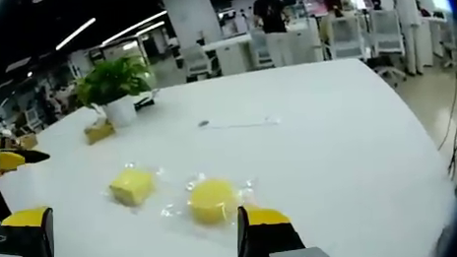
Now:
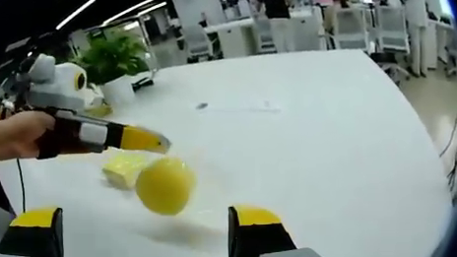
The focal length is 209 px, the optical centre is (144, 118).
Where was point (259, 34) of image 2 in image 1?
[256, 50]
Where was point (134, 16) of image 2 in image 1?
[132, 36]
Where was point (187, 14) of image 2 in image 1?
[185, 32]
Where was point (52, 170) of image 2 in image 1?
[58, 188]
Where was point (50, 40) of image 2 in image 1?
[50, 61]
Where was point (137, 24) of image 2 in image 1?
[135, 44]
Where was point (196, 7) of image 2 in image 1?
[194, 25]
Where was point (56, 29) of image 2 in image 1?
[56, 49]
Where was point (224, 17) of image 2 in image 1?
[221, 34]
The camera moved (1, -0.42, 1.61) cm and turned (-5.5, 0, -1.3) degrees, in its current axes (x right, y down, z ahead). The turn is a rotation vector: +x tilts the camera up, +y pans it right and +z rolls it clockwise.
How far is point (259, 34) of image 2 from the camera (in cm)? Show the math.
Same point in image 1: (256, 50)
Lens distortion: too large to triangulate
Depth by eye: about 258.2 cm
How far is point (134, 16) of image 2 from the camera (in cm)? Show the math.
Same point in image 1: (132, 36)
Lens distortion: too large to triangulate
Depth by eye: about 501.2 cm
